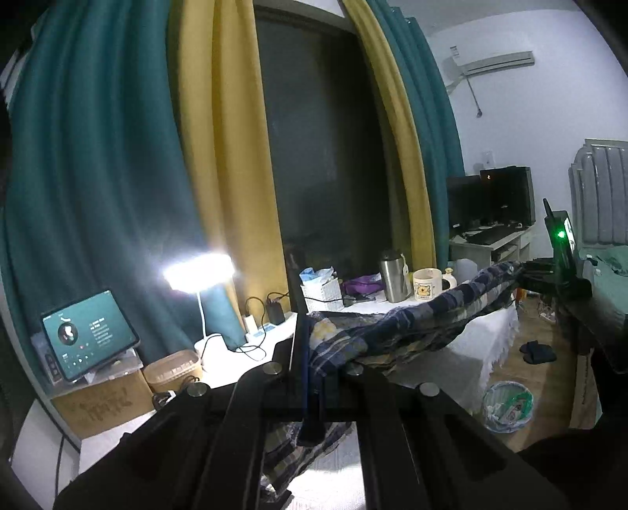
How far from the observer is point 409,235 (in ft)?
3.478

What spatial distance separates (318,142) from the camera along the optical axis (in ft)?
3.095

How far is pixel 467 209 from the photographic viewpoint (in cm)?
146.0

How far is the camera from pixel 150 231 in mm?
488

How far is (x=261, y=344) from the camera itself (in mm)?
692

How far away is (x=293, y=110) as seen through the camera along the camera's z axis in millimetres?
891

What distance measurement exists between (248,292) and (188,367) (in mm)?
304

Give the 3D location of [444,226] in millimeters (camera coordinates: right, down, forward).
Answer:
(673, -167, 1090)

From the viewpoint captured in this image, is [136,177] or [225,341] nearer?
[136,177]

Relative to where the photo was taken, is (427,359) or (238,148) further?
(238,148)

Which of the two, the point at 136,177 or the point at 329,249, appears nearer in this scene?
the point at 136,177

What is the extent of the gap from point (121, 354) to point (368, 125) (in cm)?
128.2

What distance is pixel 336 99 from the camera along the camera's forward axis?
37.47 inches

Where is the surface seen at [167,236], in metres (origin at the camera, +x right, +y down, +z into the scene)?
(-0.347, -0.056, 0.503)

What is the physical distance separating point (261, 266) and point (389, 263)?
1.308ft

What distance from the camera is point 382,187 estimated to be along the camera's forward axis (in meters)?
1.054

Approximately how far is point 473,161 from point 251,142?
2027 millimetres

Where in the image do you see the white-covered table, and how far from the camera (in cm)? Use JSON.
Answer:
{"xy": [451, 360], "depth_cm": 42.6}
